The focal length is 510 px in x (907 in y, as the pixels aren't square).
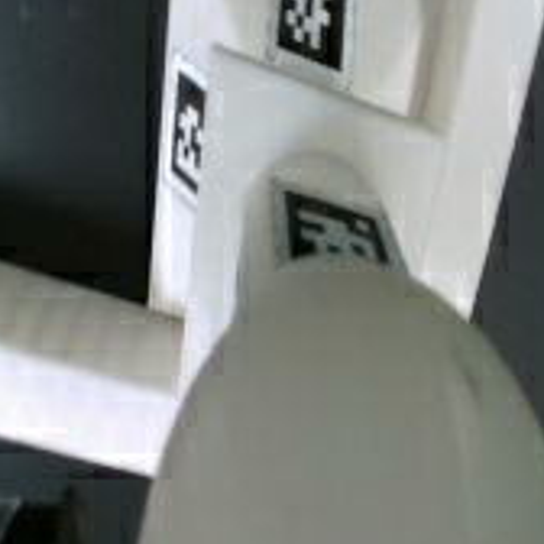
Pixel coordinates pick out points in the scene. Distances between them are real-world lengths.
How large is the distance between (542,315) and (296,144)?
14.1cm

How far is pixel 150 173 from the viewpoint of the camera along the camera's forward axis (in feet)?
0.60

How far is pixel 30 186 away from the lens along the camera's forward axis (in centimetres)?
18.2

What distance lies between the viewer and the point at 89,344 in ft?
0.57

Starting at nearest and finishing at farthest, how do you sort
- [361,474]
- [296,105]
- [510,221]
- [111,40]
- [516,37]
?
[361,474]
[296,105]
[516,37]
[111,40]
[510,221]

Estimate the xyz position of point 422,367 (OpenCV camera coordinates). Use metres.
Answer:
(0.019, 0.007, 0.064)

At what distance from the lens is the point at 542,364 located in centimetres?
21.4

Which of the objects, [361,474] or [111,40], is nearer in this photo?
[361,474]

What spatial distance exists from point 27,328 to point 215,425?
128 mm

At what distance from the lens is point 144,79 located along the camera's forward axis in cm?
17.5

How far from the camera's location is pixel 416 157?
12.0 centimetres

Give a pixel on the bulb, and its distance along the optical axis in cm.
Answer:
[351, 461], 6.0 cm

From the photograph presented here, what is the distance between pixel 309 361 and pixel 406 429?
0.01 metres

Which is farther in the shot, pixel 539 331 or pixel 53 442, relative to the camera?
pixel 539 331

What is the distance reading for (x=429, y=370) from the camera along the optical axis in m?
0.06

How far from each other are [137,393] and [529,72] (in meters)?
0.14

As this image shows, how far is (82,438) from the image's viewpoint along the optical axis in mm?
172

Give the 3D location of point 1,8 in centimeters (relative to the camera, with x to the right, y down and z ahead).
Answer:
(-8.7, -4.8, 16.7)
